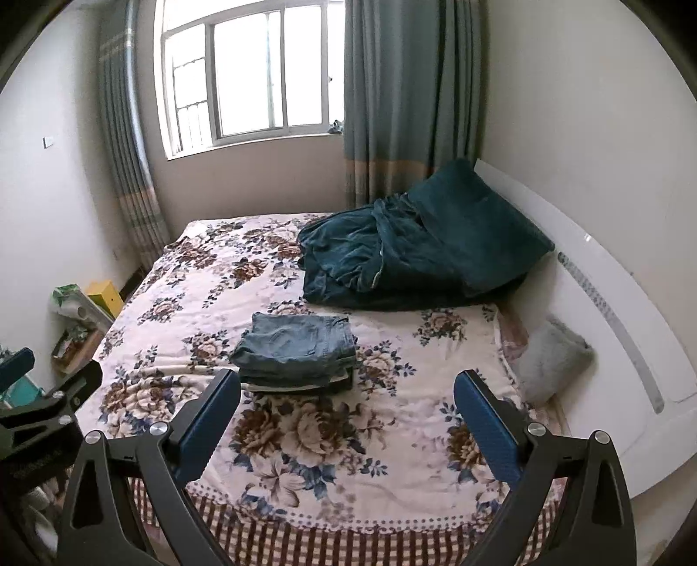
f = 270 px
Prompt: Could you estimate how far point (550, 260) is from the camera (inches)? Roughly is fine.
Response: 33 inches

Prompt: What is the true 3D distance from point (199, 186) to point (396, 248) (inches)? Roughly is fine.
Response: 66 inches

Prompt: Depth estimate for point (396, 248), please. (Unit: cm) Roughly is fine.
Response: 102 centimetres

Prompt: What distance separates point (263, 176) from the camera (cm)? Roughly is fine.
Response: 171 centimetres

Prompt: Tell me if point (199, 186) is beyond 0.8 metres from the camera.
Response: yes

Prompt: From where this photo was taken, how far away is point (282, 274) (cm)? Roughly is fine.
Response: 120 centimetres

